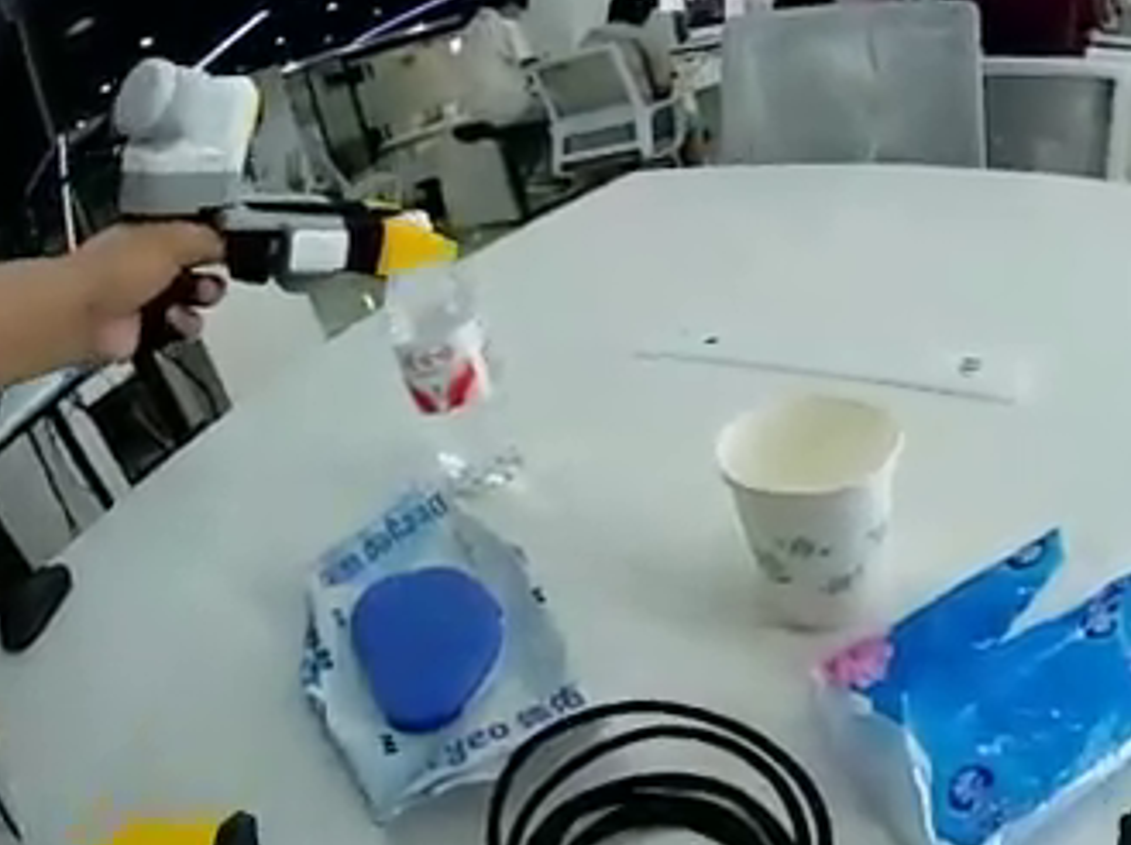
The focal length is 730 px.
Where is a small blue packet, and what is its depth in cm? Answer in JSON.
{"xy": [971, 729], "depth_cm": 22.5}
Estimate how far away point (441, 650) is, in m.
0.340
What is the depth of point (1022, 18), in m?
2.080
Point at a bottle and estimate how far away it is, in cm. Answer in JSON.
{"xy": [438, 324], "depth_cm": 39.5}
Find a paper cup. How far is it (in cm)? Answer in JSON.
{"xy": [809, 462], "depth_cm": 29.4}
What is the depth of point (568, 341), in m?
0.631
